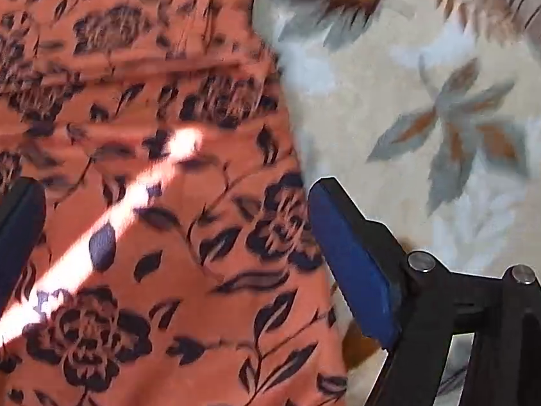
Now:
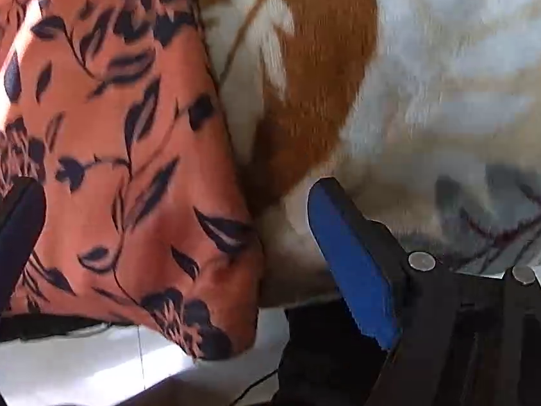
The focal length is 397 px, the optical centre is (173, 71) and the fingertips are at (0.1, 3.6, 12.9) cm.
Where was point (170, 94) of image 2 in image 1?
[308, 304]
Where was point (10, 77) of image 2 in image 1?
[100, 246]
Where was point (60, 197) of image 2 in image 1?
[163, 367]
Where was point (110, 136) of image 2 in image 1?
[239, 327]
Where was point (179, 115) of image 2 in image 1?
[318, 318]
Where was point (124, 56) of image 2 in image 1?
[259, 270]
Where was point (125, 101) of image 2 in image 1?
[258, 303]
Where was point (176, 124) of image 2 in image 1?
[314, 324]
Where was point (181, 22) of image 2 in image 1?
[319, 261]
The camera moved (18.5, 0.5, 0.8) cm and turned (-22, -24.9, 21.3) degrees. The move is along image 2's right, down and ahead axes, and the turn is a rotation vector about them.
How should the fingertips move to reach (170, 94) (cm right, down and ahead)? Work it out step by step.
Same point in image 1: (308, 304)
Lens distortion: too large to triangulate
Estimated depth: about 15.2 cm
Right of the camera = (x - centre x) * depth / focal length = (170 - 173) * 15.2 / 397 = -0.1 cm
Down from the camera = (y - centre y) * depth / focal length = (94 - 71) * 15.2 / 397 = 0.9 cm
Offset = (right, down, depth) - fingertips = (-0.1, 0.9, 15.2) - (0.1, 3.6, 12.9) = (-0.2, -2.7, 2.3) cm
Between the fingers? no
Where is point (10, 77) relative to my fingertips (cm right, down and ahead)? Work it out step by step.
Same point in image 1: (100, 246)
Lens distortion: significant, but it mostly cancels in the depth
Without the rotation = (100, 246) rotated by (22, 24.9, -21.3) degrees = (311, 70)
Disparity in x = 311 - 10 = 301 px
Pixels from centre = 311 - 173 = 138 px
Depth = (focal length * move right - pixels from centre * move ahead) / disparity = (397 * 18.5 - 138 * 0.8) / 301 = (7344.5 - 110.4) / 301 = 7234.1 / 301 = 24.0 cm
Right of the camera: about -10.5 cm
Down from the camera: about 0.4 cm
Offset = (right, down, depth) - fingertips = (-10.5, 0.4, 24.0) - (0.1, 3.6, 12.9) = (-10.6, -3.2, 11.1) cm
Between the fingers? no
